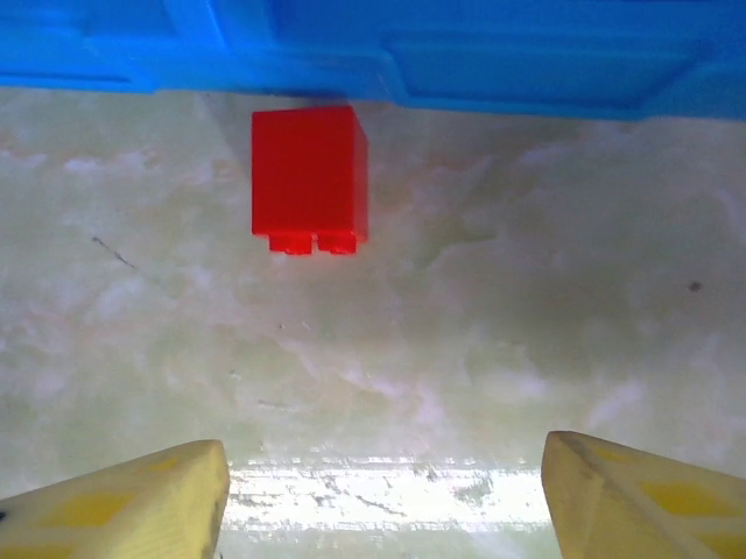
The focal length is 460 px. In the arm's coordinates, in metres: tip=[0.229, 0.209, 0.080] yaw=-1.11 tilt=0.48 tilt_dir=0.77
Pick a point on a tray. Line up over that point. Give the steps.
Tray: pixel (490, 52)
Where the gripper would land: (414, 385)
Offset right in the picture ~ 0.025 m
Offset up in the picture ~ 0.093 m
Picture right, in the arm's axes = (cos(yaw), sin(yaw)) = (cos(-1.11), sin(-1.11)) = (0.445, -0.896)
Picture up, in the arm's axes = (-sin(yaw), cos(yaw)) = (0.896, 0.445)
Move = offset right * picture right + offset up * picture up = 0.025 * (0.445, -0.896) + 0.093 * (0.896, 0.445) = (0.094, 0.019) m
Target = tip + move = (0.229, 0.209) + (0.094, 0.019) = (0.323, 0.228) m
Length of the move = sqrt(0.094**2 + 0.019**2) = 0.096 m
Already lined up (within 0.02 m)? 0.096 >= 0.02, so no
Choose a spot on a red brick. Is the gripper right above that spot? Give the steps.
Red brick: pixel (309, 175)
Where the gripper would land: (414, 385)
Offset right in the picture ~ -0.027 m
Offset up in the picture ~ 0.069 m
Picture right, in the arm's axes = (cos(yaw), sin(yaw)) = (cos(-1.11), sin(-1.11)) = (0.445, -0.896)
Picture up, in the arm's axes = (-sin(yaw), cos(yaw)) = (0.896, 0.445)
Move = offset right * picture right + offset up * picture up = -0.027 * (0.445, -0.896) + 0.069 * (0.896, 0.445) = (0.050, 0.055) m
Target = tip + move = (0.229, 0.209) + (0.050, 0.055) = (0.279, 0.264) m
Length of the move = sqrt(0.050**2 + 0.055**2) = 0.074 m
Lined up (within 0.02 m)? 0.074 >= 0.02, so no
